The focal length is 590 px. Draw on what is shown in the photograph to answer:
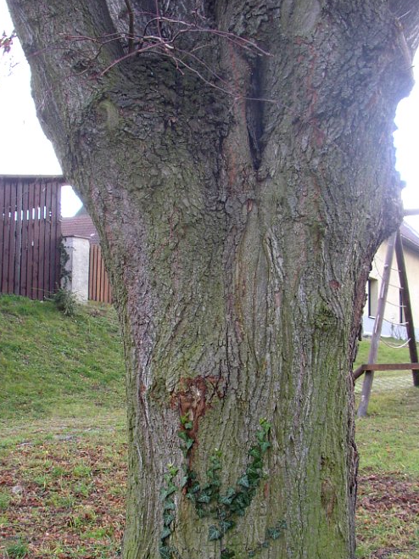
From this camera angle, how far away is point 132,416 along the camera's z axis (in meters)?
2.57

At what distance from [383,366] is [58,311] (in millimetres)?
7900

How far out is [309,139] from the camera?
2.63m

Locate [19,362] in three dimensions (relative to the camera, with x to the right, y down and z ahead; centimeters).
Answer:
(-341, 150, 1055)

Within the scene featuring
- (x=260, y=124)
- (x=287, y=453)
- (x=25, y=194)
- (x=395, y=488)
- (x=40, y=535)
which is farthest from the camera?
(x=25, y=194)

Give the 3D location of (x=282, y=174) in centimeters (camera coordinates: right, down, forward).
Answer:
(31, -45, 262)

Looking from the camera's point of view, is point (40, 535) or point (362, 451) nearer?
point (40, 535)

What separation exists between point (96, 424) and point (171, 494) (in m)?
5.75

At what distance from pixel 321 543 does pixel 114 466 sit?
3751mm

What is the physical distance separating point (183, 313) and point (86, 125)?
3.00 ft

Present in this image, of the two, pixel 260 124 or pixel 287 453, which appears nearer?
pixel 287 453

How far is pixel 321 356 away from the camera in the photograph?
249 centimetres

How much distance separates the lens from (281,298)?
98.1 inches

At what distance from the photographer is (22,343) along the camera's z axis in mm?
11321

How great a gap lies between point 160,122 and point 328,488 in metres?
1.70

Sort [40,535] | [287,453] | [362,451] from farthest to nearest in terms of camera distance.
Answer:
1. [362,451]
2. [40,535]
3. [287,453]

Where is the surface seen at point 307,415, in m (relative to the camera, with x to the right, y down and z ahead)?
(0.40, 0.56, 2.42)

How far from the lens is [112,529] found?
170 inches

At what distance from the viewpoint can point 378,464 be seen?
604 cm

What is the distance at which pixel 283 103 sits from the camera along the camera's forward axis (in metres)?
2.70

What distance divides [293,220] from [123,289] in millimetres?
796

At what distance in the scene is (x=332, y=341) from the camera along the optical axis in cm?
252
